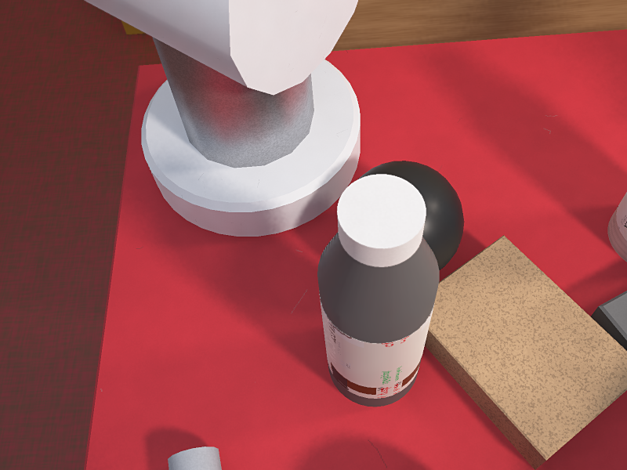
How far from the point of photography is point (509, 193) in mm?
400

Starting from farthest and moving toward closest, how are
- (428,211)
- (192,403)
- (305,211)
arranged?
1. (305,211)
2. (192,403)
3. (428,211)

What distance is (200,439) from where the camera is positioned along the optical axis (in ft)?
1.097

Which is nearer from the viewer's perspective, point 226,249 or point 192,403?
point 192,403

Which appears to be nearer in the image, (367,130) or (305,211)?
(305,211)

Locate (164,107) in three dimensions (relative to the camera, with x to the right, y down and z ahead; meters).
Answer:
(-0.093, -0.080, 0.406)

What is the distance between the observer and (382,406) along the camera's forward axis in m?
0.337

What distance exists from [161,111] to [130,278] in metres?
0.105

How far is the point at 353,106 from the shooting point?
39.7cm

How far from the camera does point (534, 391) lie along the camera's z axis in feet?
1.027

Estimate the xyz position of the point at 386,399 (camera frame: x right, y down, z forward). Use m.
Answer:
(0.037, 0.083, 0.328)

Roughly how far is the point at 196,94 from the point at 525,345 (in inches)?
8.23

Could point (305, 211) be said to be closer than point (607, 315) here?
No

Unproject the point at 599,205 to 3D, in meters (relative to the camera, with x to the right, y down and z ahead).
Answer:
(0.172, -0.018, 0.391)

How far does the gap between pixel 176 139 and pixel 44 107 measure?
1315 mm

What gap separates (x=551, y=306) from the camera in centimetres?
33.5

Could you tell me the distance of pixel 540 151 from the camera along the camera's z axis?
1.359ft

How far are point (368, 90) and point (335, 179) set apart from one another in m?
0.099

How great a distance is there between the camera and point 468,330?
0.331m

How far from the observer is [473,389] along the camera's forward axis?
12.83 inches

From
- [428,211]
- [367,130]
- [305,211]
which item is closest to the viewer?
[428,211]

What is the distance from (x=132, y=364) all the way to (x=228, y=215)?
0.322 feet

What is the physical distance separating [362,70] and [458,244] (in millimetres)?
175
